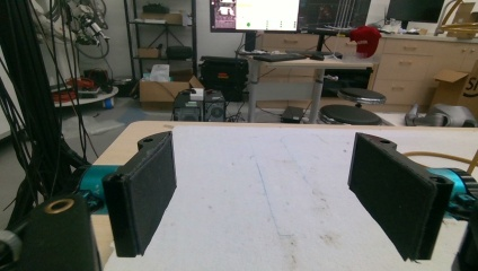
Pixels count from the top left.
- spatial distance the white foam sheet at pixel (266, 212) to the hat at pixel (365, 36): 170.3 cm
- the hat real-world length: 19.3 cm
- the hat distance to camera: 157.1 cm
